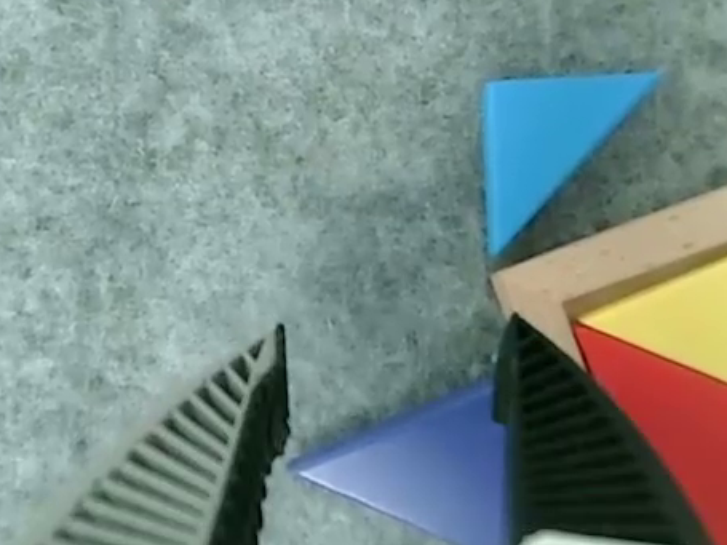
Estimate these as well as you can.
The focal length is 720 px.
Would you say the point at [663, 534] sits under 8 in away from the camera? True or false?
True.
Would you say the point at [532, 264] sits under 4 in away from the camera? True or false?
False.
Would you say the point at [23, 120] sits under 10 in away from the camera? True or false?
True.
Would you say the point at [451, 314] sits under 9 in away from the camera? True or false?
True.
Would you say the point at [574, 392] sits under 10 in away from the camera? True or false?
True.
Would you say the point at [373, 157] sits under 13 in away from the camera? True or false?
True.
